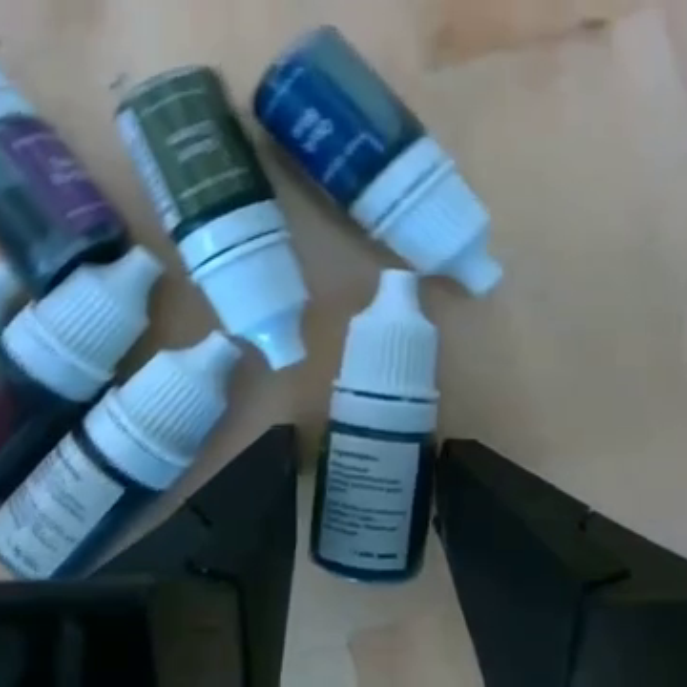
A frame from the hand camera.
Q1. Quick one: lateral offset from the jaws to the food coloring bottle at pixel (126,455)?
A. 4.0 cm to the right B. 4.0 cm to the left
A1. B

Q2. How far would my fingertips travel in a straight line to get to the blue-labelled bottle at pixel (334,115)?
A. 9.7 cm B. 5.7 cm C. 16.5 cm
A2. B

